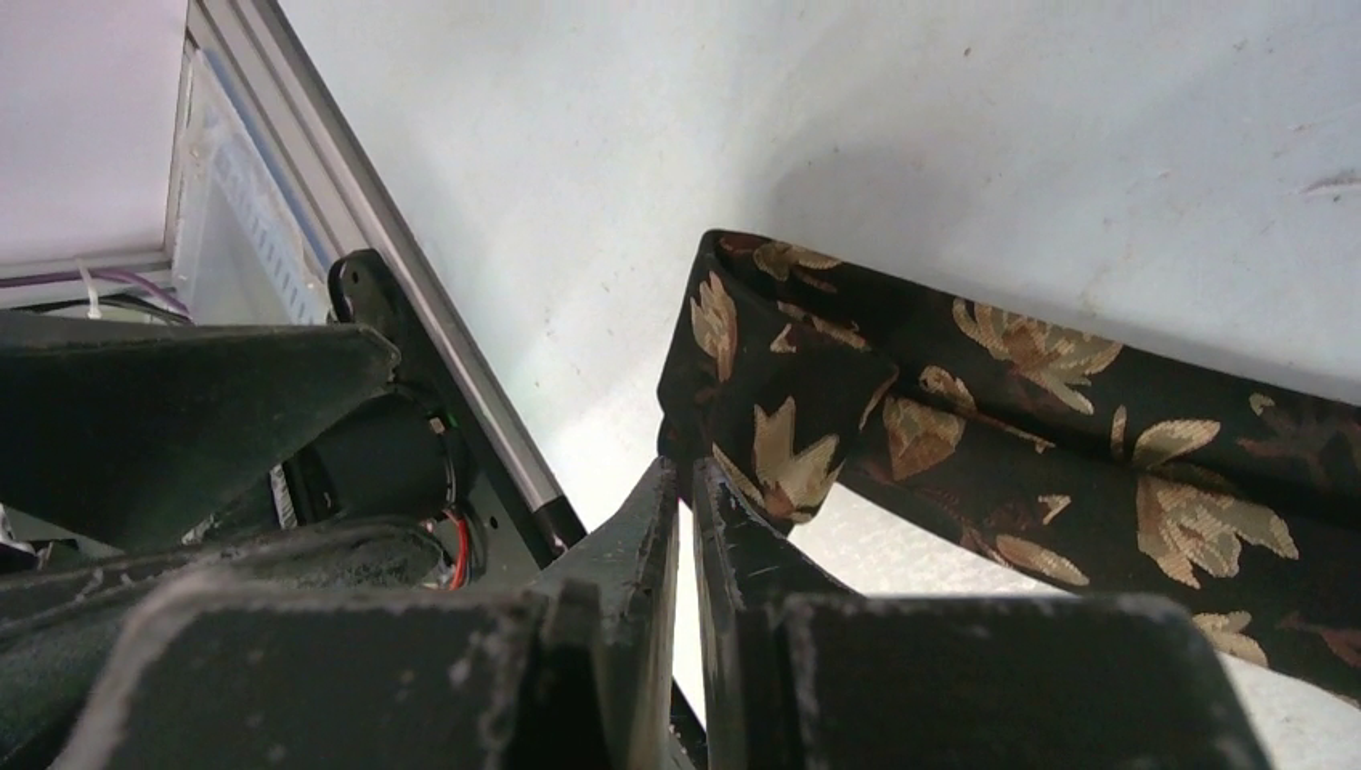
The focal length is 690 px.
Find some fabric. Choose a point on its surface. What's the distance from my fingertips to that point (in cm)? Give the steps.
Where the fingertips would meet: at (683, 469), depth ≈ 14.9 cm
Fabric: at (1132, 472), depth ≈ 14.4 cm
Forward = object depth - fingertip depth = 14.4 - 14.9 = -0.5 cm
Right of the fingertips ≈ 9.5 cm
Down from the fingertips ≈ 0.0 cm
Distance = √(forward² + right² + down²) = √((-0.5)² + 9.5² + 0.0²) = 9.5 cm
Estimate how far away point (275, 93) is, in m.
0.365
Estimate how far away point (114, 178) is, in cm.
47.9
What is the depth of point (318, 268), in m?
0.376
